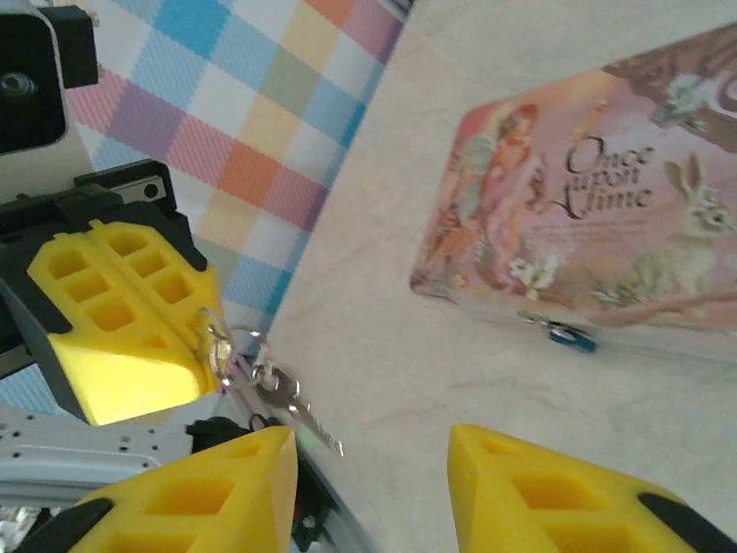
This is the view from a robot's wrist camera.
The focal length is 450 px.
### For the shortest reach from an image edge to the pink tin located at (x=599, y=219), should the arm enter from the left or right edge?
right

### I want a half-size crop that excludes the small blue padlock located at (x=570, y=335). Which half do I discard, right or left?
right

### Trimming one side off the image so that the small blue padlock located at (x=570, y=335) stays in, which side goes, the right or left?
left

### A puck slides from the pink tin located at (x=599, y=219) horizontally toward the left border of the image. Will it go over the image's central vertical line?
yes

